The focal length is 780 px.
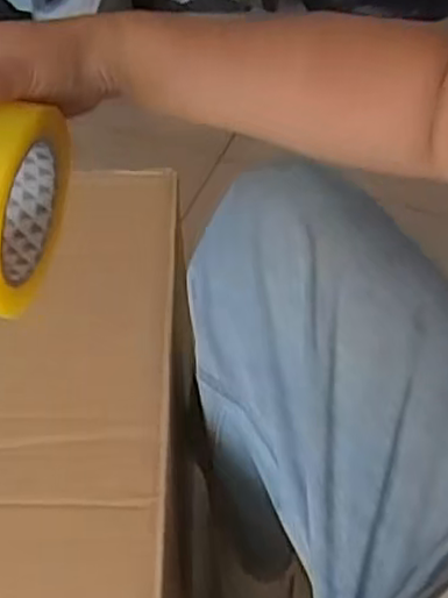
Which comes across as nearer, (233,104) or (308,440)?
(233,104)

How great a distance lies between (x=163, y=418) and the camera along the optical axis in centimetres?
65.3

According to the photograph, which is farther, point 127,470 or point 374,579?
point 127,470

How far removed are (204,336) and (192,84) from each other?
8.51 inches

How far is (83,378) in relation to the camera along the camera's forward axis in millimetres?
657

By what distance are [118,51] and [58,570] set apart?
35.8 cm

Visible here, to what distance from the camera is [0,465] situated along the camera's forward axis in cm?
60.9

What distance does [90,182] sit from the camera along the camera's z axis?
77.8 centimetres

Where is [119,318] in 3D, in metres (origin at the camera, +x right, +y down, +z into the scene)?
(-0.094, 0.016, 0.699)

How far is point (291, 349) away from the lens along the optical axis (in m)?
0.532

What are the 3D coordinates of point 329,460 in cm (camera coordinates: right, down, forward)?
(6.4, 9.7, 50.4)

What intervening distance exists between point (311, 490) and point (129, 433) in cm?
17.5

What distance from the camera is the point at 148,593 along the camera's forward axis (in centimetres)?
55.1

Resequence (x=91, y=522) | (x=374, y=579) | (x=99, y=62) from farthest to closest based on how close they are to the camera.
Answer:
(x=91, y=522) → (x=374, y=579) → (x=99, y=62)

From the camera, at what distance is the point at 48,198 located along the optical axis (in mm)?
449

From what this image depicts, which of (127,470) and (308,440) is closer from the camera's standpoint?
(308,440)

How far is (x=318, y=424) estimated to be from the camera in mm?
511

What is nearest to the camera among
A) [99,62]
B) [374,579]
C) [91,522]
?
[99,62]

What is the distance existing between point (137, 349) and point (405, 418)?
26.9 cm

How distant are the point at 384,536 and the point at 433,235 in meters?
0.309

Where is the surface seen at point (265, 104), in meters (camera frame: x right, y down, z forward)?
(0.024, -0.113, 0.446)

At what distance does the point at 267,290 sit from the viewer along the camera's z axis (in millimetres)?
543

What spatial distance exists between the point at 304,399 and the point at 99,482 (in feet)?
0.586
